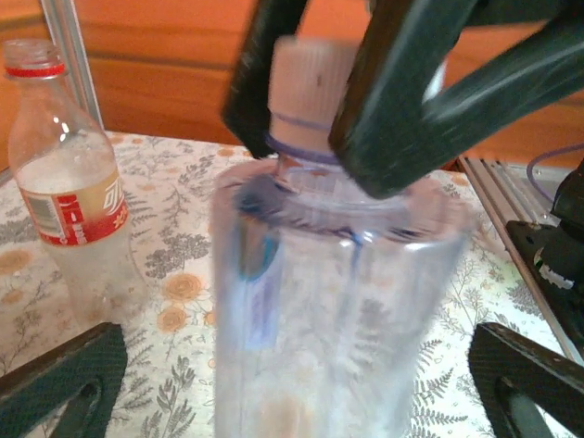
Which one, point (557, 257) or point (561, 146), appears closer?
point (557, 257)

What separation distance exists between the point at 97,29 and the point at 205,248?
0.485 metres

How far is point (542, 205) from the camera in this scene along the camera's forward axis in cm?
56.8

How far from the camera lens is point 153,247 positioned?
16.83 inches

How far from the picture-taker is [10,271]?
1.249 feet

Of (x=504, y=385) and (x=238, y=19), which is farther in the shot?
(x=238, y=19)

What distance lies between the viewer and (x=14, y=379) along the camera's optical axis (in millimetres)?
62

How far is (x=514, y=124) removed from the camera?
2.129ft

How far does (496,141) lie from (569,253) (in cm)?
33.8

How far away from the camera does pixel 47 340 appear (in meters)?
0.320

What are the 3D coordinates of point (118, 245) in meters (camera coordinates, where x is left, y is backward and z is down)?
(0.133, -0.276, 0.021)

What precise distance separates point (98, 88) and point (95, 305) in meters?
0.549

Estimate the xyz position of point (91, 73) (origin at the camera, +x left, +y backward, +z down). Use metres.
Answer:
(0.381, -0.678, -0.276)

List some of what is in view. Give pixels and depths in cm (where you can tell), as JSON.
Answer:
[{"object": "plain bluish bottle", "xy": [336, 302]}, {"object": "red-and-white labelled bottle", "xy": [69, 190], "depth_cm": 22.9}, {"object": "aluminium frame rail", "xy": [499, 193], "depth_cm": 58.5}]

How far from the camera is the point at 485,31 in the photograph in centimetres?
57.0

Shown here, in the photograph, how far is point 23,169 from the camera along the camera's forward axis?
221mm

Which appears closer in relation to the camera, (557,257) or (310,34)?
(557,257)

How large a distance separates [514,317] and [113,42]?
2.447 feet
